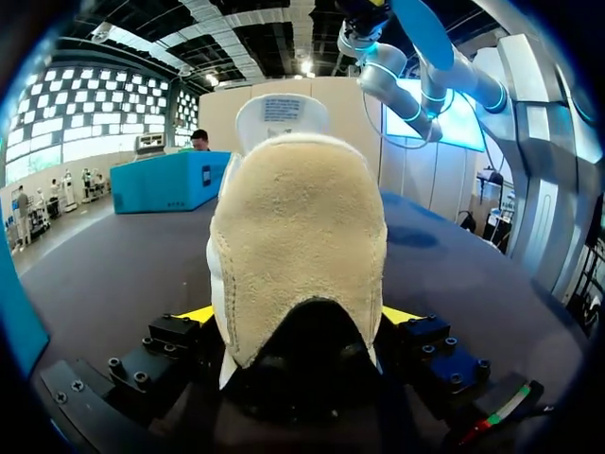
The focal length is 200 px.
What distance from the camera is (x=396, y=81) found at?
38.6 cm

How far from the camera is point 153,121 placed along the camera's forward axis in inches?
161.34

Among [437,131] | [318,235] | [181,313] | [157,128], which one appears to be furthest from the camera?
[157,128]

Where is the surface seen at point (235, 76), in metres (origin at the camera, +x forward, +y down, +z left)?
(4.713, -4.980, 2.077)

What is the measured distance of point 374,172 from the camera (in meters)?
2.09

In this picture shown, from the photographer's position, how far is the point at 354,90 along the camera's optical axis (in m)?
1.76

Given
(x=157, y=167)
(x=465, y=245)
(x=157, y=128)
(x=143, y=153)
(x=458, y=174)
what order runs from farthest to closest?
(x=157, y=128) > (x=143, y=153) > (x=458, y=174) > (x=157, y=167) > (x=465, y=245)

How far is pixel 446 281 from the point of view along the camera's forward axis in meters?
0.18

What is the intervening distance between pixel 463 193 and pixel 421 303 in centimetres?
290.6

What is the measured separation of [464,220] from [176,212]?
9.631 ft

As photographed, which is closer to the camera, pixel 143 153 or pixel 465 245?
pixel 465 245

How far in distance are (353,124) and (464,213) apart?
190.9 centimetres

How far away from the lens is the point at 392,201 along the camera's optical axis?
56.9 centimetres

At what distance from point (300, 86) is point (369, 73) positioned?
6.510 feet

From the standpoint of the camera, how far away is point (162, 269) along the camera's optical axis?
0.19m

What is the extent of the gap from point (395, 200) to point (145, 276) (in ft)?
2.16

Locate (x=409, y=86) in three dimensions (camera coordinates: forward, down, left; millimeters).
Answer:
(1366, -1438, -1080)

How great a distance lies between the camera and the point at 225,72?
175.80 inches

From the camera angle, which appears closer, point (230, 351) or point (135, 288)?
point (230, 351)

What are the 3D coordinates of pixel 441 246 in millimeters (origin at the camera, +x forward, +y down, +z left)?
(270, 24, -233)

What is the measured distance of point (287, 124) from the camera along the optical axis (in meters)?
0.15

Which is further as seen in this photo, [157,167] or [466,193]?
[466,193]

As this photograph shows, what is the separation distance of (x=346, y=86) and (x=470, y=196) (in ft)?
7.22
